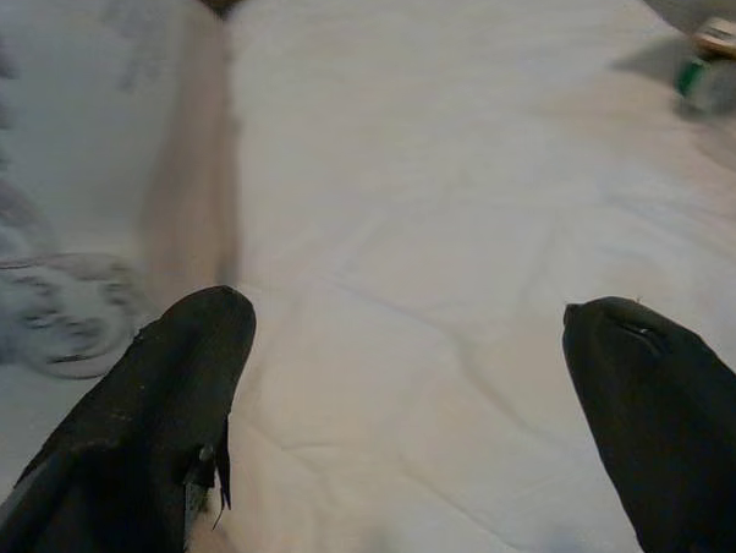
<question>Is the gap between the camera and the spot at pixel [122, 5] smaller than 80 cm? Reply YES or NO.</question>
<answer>YES</answer>
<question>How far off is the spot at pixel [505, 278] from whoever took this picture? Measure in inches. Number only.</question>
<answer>12.5</answer>
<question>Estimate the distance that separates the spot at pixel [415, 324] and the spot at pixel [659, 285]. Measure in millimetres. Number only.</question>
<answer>141</answer>
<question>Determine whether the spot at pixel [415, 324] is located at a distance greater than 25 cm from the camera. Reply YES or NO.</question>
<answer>YES</answer>
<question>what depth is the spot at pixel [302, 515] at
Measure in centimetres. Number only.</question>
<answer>26.7</answer>
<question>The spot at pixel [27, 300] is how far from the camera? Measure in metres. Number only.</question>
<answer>0.255</answer>
